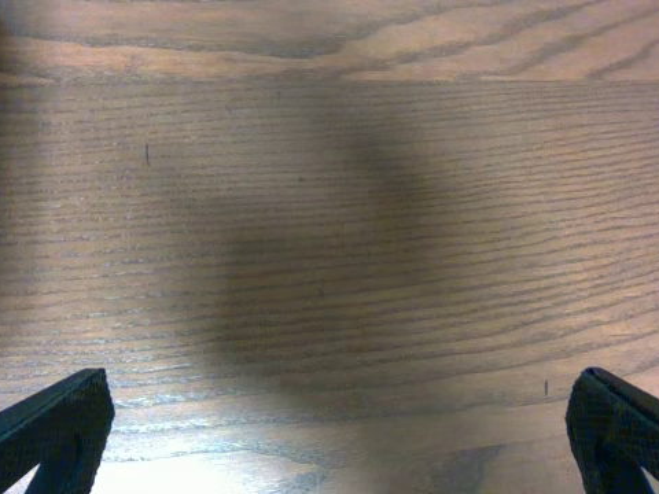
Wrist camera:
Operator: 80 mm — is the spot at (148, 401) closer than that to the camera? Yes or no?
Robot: No.
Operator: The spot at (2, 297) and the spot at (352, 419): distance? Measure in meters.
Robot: 0.152 m.
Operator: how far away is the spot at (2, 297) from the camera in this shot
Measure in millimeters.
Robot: 177 mm.
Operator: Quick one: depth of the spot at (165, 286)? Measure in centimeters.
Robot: 18.9 cm.
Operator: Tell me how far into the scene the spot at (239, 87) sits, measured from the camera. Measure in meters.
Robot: 0.217 m.
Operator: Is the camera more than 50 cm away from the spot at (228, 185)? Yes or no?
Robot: No.
